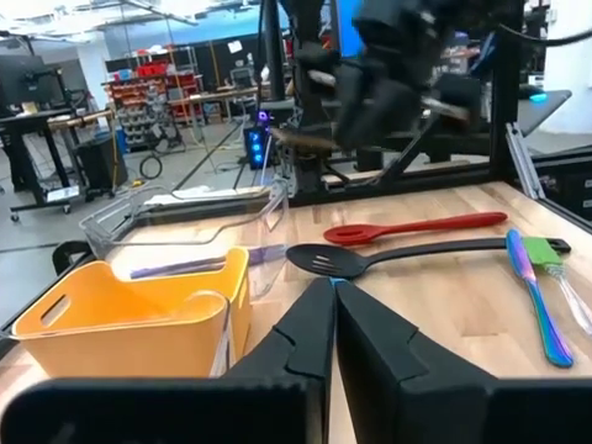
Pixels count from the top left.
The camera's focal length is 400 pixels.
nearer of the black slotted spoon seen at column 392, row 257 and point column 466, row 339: Point column 466, row 339.
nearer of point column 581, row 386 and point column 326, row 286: Point column 581, row 386.
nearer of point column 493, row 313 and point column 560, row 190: Point column 493, row 313.
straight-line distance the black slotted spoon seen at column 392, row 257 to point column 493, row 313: 137 millimetres.
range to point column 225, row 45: 4177 millimetres.
